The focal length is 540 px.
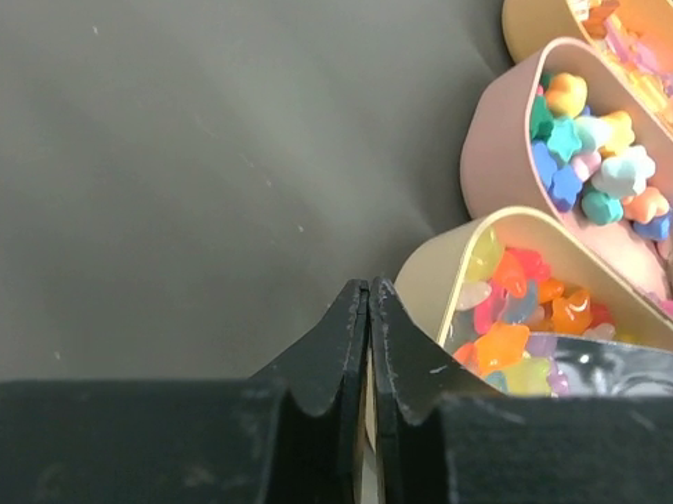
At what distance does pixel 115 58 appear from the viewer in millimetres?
163

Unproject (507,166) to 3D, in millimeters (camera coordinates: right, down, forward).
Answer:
(65, -32, 199)

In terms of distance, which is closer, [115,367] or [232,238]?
[115,367]

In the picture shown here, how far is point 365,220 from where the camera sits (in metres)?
0.199

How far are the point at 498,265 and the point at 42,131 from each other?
0.153 m

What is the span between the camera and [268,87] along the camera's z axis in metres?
0.190

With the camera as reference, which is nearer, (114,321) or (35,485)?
(35,485)

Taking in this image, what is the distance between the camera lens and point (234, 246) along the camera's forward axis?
17.0 centimetres

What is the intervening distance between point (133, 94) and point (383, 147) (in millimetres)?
94

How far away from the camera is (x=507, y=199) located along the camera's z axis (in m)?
0.201

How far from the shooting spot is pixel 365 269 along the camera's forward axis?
19.5cm

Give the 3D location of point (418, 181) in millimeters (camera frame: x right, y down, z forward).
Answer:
(33, -29, 218)

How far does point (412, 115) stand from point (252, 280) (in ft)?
0.340

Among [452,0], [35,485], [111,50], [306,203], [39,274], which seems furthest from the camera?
[452,0]

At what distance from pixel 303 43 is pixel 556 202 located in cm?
13.1

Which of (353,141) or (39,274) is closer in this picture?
(39,274)

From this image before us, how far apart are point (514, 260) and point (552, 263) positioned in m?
0.016

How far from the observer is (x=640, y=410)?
0.033 metres

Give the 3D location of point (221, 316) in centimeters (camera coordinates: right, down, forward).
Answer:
(-3.4, 1.9, 16.4)

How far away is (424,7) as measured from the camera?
0.245 meters

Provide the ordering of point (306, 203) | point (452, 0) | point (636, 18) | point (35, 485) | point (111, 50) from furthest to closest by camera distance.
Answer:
point (636, 18) → point (452, 0) → point (306, 203) → point (111, 50) → point (35, 485)

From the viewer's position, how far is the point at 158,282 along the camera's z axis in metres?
0.156

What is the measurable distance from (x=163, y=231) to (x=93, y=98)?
0.143ft
